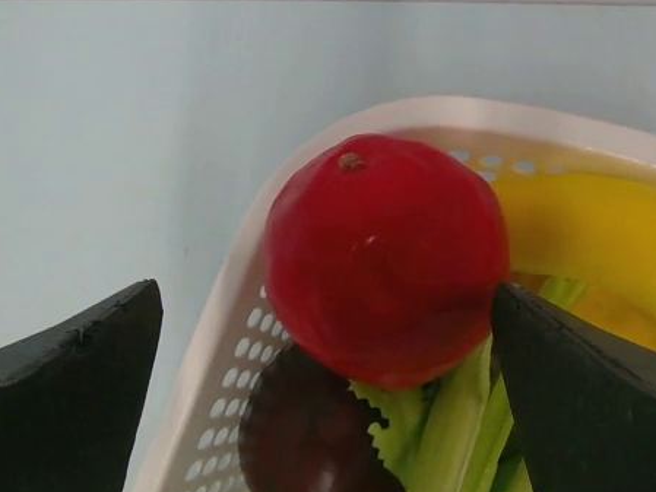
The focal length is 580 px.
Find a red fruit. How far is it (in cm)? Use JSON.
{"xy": [386, 246], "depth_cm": 15.0}
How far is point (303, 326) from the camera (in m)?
0.165
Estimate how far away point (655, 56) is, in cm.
27.7
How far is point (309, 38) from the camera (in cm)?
32.3
